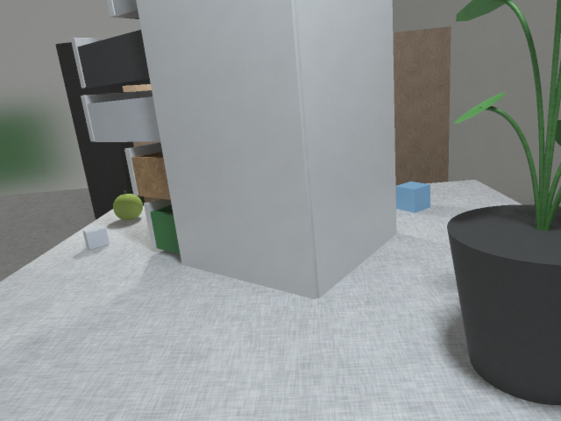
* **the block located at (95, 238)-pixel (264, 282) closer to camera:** Pixel (264, 282)
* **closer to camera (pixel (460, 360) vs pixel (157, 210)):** Pixel (460, 360)
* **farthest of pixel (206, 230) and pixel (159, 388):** Pixel (206, 230)
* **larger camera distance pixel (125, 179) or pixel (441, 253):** Pixel (125, 179)
